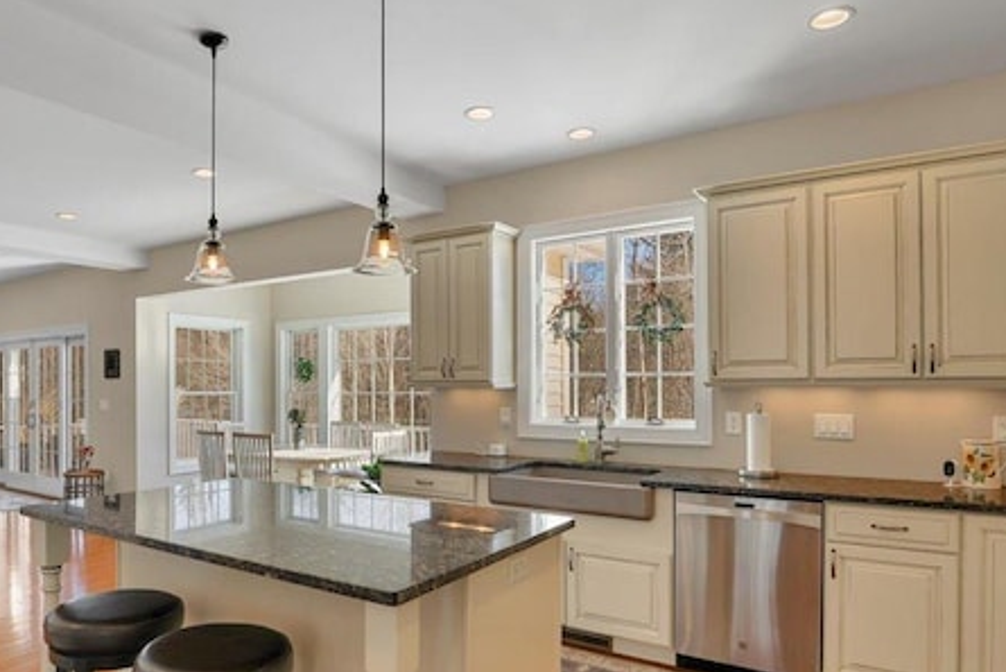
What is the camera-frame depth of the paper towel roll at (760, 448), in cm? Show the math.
Opposite edges: (756, 410), (759, 477)
Real size across the line of sight ≈ 33.1 cm
Apparent size = √((759 − 756)² + (477 − 410)²) = 67 px
Focal length ≈ 690 px
Distance from the camera = focal length × real size / apparent size = 690 × 33.1 / 67 = 340.9 cm
